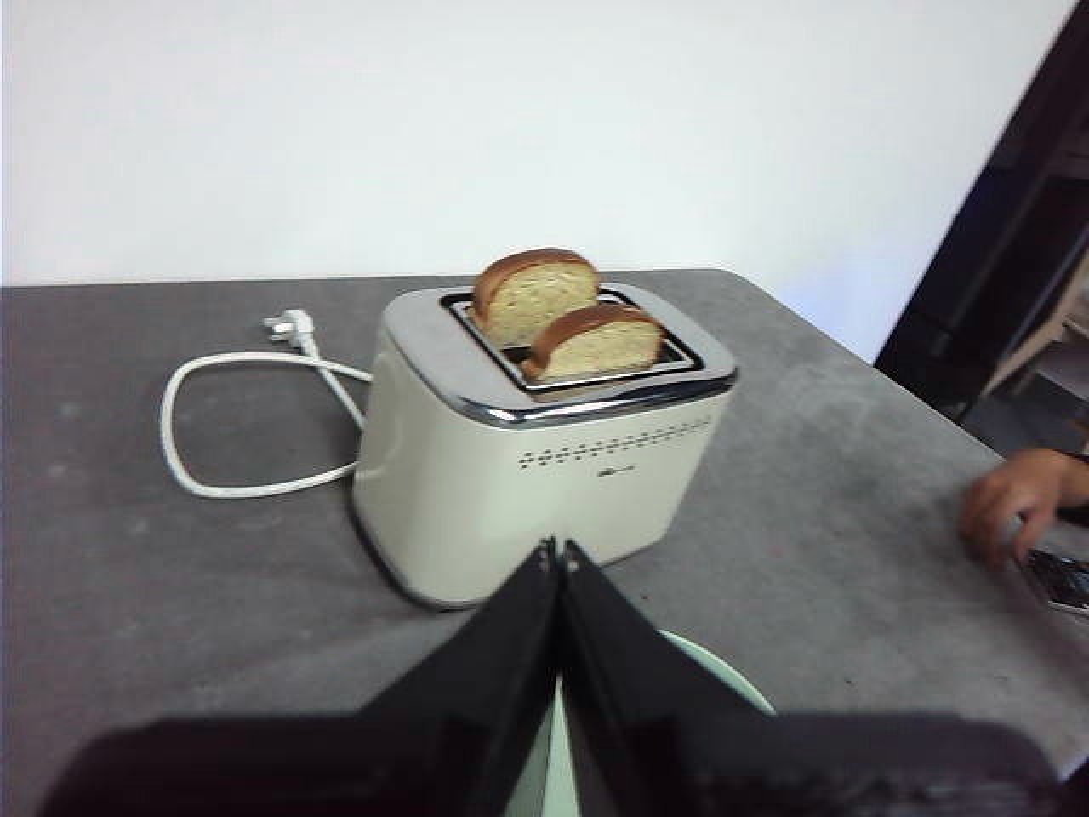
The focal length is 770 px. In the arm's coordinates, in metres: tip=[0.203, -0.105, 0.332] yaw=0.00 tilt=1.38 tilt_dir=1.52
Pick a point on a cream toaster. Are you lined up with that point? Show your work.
Cream toaster: pixel (485, 460)
Going straight down, the gripper lands: below the picture
Offset right in the picture ≈ 0.003 m
Offset up in the picture ≈ 0.271 m
Picture right, in the arm's axes = (cos(yaw), sin(yaw)) = (cos(0.00), sin(0.00)) = (1.000, 0.000)
Picture up, in the arm's axes = (-sin(yaw), cos(yaw)) = (0.000, 1.000)
Move = offset right · picture right + offset up · picture up = 0.003 · (1.000, 0.000) + 0.271 · (0.000, 1.000) = (0.003, 0.271) m
Goal = tip + move = (0.203, -0.105) + (0.003, 0.271) = (0.206, 0.166) m
Length of the move = √(0.003² + 0.271²) = 0.271 m
Lined up (within 0.02 m)? 0.271 ≥ 0.02, so no
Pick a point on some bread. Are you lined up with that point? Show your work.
Bread: pixel (531, 288)
Going straight down, the gripper lands: below the picture
Offset right in the picture ≈ 0.014 m
Offset up in the picture ≈ 0.392 m
Picture right, in the arm's axes = (cos(yaw), sin(yaw)) = (cos(0.00), sin(0.00)) = (1.000, 0.000)
Picture up, in the arm's axes = (-sin(yaw), cos(yaw)) = (0.000, 1.000)
Move = offset right · picture right + offset up · picture up = 0.014 · (1.000, 0.000) + 0.392 · (0.000, 1.000) = (0.014, 0.392) m
Goal = tip + move = (0.203, -0.105) + (0.014, 0.392) = (0.217, 0.287) m
Length of the move = √(0.014² + 0.392²) = 0.392 m
Lined up (within 0.02 m)? 0.392 ≥ 0.02, so no
